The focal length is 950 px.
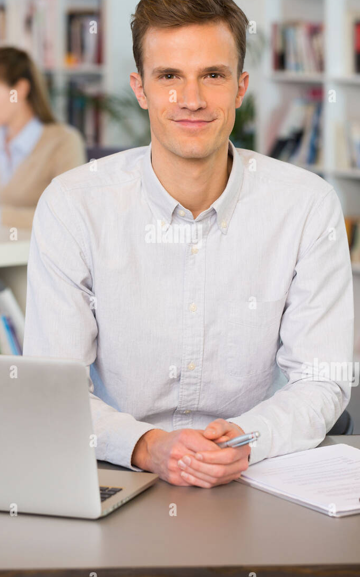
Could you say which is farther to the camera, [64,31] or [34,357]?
[64,31]

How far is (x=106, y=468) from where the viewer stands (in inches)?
58.4

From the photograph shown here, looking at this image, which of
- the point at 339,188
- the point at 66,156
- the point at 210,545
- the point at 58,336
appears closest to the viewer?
the point at 210,545

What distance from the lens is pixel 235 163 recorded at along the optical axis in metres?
1.86

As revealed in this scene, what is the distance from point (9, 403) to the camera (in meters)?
1.23

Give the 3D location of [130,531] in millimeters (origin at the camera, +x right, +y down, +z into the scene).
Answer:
(-62, 308, 1208)

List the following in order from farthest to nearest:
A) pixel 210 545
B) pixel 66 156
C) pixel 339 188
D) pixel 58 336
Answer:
pixel 339 188 > pixel 66 156 > pixel 58 336 > pixel 210 545

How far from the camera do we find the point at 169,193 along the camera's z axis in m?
1.82

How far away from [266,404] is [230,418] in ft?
0.33

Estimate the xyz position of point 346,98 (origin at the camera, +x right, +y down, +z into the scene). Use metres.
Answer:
(0.85, -0.96, 4.78)

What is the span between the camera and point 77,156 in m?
4.07

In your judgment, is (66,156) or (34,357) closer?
(34,357)

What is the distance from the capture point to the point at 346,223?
15.7 ft

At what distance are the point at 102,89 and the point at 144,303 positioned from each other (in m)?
4.00

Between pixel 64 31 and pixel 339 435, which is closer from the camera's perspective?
pixel 339 435

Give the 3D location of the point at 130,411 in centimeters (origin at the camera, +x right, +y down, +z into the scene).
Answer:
(-9, 23, 179)

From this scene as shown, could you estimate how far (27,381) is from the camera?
1.21 m

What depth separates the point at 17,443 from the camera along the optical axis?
4.07 feet

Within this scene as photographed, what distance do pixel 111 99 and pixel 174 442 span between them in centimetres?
415

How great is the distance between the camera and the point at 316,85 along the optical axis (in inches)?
200

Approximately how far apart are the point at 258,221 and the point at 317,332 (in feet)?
0.80

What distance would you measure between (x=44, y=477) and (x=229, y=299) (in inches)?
25.2

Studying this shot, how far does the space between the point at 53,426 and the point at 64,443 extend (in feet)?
0.09
